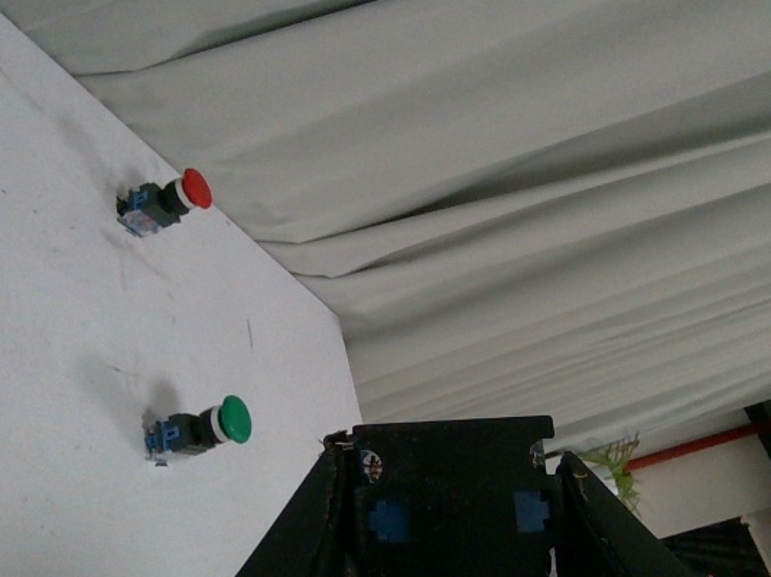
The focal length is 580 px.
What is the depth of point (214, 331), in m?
0.60
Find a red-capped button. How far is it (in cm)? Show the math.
Location: (197, 188)
Edges: (185, 170), (207, 207)
Span in pixels = √((207 - 185)² + (207 - 170)²) = 43 px
True span ≈ 3.6 cm
Depth = focal length × true span / span in pixels = 580 × 3.6 / 43 = 48.6 cm
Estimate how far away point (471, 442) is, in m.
0.09
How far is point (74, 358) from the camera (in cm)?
39.7
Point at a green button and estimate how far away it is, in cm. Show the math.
Location: (233, 416)
Edges: (225, 399), (246, 440)
Span in pixels = √((246 - 225)² + (440 - 399)²) = 46 px
True span ≈ 3.6 cm
Depth = focal length × true span / span in pixels = 580 × 3.6 / 46 = 45.4 cm
